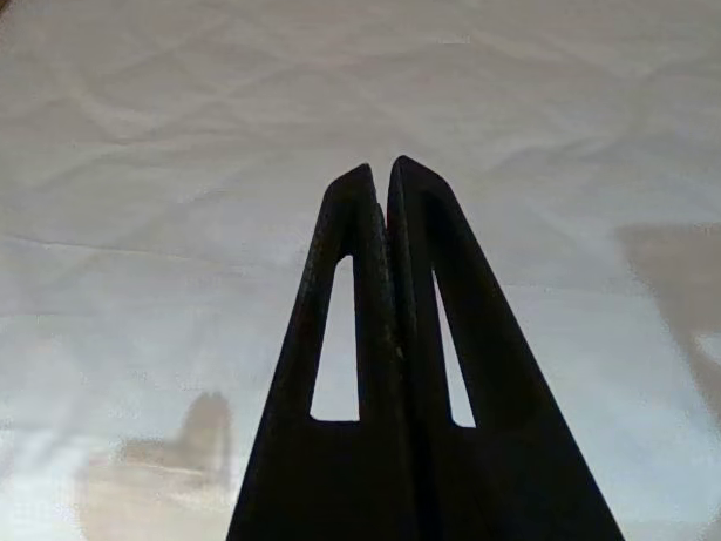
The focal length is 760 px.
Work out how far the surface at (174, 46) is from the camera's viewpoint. About 761 mm
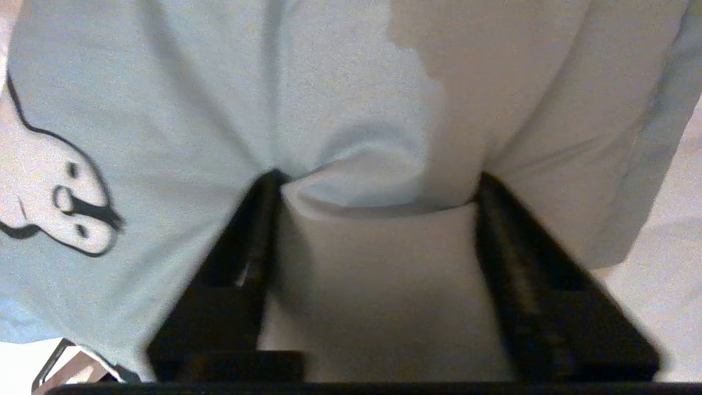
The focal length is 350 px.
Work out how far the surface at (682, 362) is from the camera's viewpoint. About 174 mm
